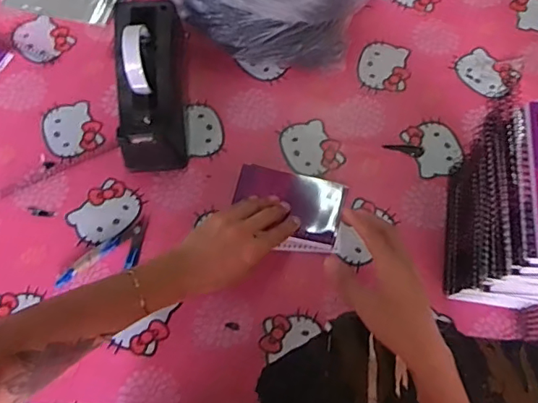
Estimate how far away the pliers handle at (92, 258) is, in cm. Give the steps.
Edge pixels: (54, 286), (121, 235)
Physical size ≈ 9.9 cm
Apparent size = √((121 - 54)² + (286 - 235)²) = 84 px
Focal length ≈ 510 px
Depth = focal length × physical size / apparent size = 510 × 9.9 / 84 = 60.1 cm
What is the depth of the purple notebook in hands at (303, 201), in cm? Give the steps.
Edge pixels: (232, 199), (340, 221)
Physical size ≈ 13.9 cm
Apparent size = √((340 - 232)² + (221 - 199)²) = 110 px
Depth = focal length × physical size / apparent size = 510 × 13.9 / 110 = 64.4 cm
